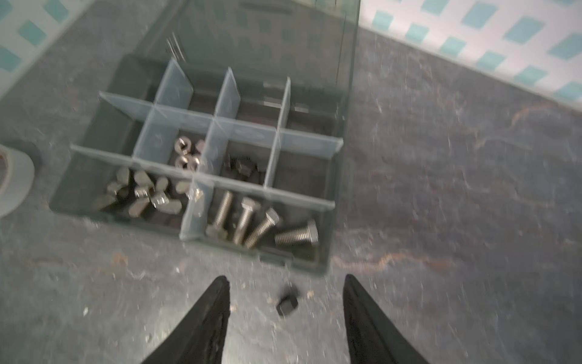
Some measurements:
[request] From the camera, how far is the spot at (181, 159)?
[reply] 262 millimeters
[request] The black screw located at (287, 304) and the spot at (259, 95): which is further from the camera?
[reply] the spot at (259, 95)
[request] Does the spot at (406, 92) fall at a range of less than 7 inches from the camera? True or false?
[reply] false
